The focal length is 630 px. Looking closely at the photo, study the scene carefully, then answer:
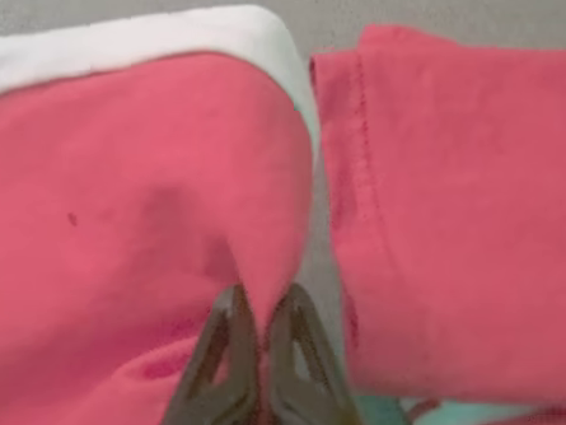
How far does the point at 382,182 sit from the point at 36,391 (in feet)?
0.405

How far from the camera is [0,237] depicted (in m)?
0.129

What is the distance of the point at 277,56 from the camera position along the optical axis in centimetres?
13.1

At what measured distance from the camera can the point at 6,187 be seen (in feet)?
0.437

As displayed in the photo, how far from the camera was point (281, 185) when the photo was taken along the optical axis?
0.111m

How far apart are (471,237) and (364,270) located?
36 mm

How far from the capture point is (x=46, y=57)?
5.59 inches

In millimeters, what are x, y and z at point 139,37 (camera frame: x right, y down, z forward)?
(-32, -38, 139)

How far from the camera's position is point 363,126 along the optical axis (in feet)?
0.694

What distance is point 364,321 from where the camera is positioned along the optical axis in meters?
0.160

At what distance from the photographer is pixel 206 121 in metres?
0.120

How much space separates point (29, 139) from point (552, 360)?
134 mm

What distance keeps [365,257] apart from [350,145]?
0.044 meters

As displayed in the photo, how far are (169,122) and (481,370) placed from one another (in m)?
0.096

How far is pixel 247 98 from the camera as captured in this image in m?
0.120

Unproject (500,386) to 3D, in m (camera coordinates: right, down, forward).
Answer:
(0.053, 0.043, 0.153)

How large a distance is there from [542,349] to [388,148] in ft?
0.270

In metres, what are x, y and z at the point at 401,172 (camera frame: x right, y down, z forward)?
(0.038, -0.013, 0.205)
